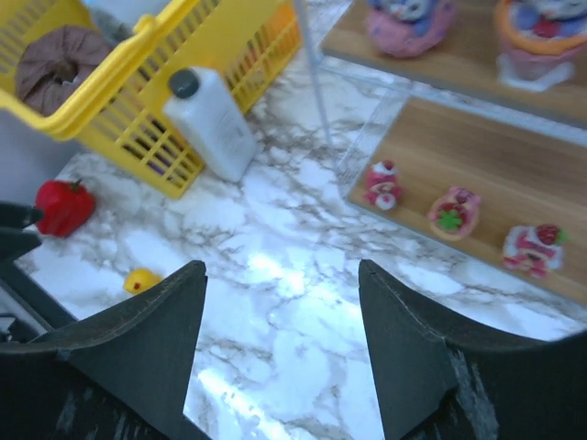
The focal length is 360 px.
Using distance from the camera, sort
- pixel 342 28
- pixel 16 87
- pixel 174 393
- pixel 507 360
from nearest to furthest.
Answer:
pixel 507 360 → pixel 174 393 → pixel 342 28 → pixel 16 87

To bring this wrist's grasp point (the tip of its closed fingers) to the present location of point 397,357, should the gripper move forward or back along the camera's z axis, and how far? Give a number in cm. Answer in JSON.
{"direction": "back", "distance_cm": 5.7}

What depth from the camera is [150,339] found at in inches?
3.63

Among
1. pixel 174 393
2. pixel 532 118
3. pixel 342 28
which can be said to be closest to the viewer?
pixel 174 393

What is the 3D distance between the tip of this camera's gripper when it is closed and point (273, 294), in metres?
0.33

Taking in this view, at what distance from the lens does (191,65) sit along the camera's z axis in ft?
1.46

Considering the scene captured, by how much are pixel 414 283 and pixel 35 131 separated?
67.6cm

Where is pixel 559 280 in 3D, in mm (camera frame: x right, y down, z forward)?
(284, 63, 382)

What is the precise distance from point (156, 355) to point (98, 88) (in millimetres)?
349

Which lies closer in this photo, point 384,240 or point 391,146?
point 384,240

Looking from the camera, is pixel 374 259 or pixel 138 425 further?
pixel 374 259

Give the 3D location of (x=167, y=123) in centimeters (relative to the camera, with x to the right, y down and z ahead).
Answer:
(-16.4, -12.6, 45.9)

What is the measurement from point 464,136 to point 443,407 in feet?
1.58

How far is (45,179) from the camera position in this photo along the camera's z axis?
0.67 meters

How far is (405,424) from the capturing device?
0.09 m

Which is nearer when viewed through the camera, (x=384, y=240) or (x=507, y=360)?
(x=507, y=360)

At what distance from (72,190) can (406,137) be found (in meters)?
0.52

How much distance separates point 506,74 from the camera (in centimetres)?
22.5

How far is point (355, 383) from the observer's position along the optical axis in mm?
405

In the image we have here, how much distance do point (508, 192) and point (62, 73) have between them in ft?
1.77

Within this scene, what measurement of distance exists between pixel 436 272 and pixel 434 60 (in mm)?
264

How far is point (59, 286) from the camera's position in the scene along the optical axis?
56.3cm

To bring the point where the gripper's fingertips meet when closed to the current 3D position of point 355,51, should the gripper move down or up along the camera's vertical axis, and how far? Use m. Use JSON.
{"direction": "up", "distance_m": 0.148}

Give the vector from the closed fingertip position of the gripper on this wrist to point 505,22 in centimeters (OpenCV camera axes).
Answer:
(11.9, -12.7, 4.2)

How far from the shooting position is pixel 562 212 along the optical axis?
0.41m

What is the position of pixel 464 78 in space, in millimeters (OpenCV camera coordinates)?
(111, -94, 235)

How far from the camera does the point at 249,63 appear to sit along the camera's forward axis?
1.794ft
